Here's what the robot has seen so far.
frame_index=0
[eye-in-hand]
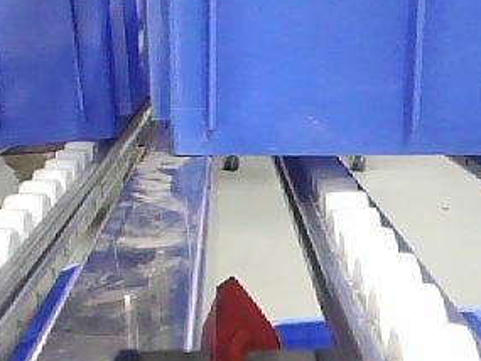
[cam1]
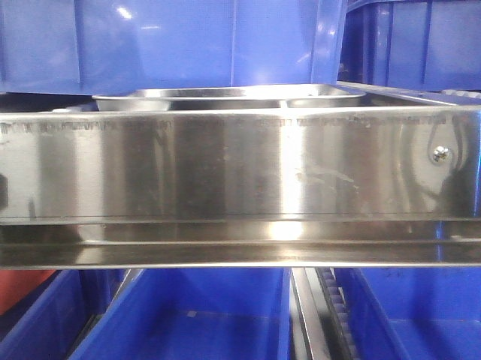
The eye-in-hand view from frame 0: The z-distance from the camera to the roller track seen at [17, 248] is 16.1 inches.
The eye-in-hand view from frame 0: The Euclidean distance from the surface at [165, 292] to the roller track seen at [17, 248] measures 5.4 inches.
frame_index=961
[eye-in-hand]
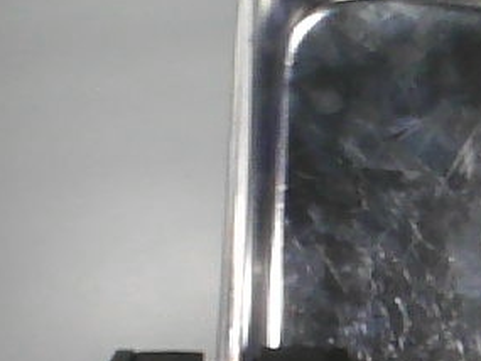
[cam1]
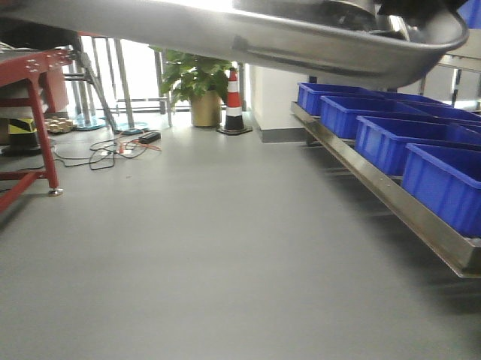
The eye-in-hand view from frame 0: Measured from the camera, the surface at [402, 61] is 16.7 inches away.
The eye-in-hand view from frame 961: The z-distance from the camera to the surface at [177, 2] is 64.1 inches.
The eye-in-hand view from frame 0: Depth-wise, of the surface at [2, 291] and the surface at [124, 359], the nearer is the surface at [124, 359].
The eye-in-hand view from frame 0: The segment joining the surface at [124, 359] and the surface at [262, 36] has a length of 13.0 inches.
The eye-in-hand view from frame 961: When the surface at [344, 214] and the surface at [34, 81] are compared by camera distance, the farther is the surface at [34, 81].
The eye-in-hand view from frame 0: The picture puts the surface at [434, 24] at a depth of 16.5 inches.
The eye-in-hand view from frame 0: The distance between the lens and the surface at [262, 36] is 16.4 inches.
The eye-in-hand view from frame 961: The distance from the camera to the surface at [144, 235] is 53.9 inches.
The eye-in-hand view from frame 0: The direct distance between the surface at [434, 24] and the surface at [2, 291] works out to 9.6 inches.
